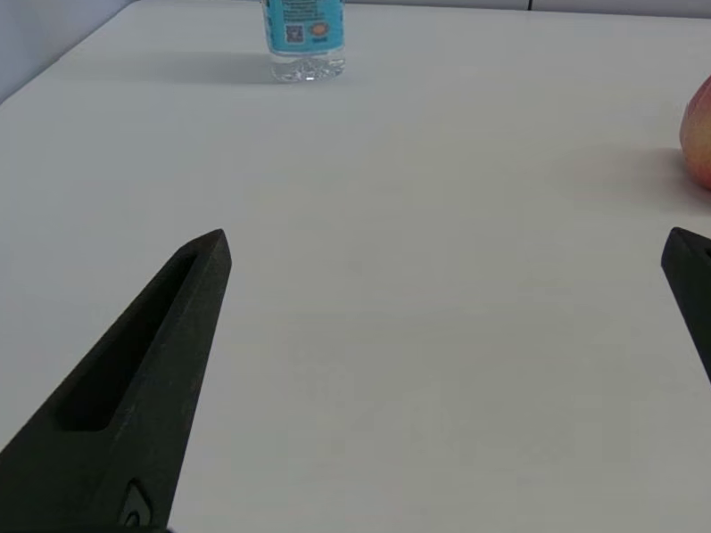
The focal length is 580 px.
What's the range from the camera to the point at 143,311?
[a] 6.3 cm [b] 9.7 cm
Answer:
b
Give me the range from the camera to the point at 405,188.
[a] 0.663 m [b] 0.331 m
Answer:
b
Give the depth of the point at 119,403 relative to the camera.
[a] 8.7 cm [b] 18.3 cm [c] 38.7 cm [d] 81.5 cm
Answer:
a
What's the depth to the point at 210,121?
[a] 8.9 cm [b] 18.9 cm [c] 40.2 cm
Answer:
c
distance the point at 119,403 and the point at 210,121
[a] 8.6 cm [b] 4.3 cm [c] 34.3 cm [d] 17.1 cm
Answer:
c
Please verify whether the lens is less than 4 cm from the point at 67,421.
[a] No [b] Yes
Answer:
a
